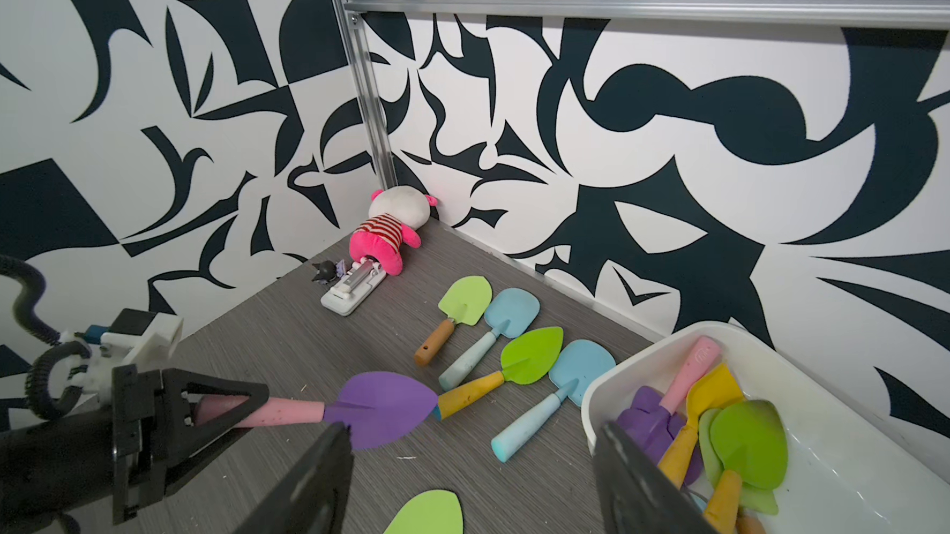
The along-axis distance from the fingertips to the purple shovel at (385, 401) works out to 188 millimetres.
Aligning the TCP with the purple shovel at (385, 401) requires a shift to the left.
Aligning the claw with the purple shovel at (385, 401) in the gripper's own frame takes 96 millimetres left and 215 millimetres down.
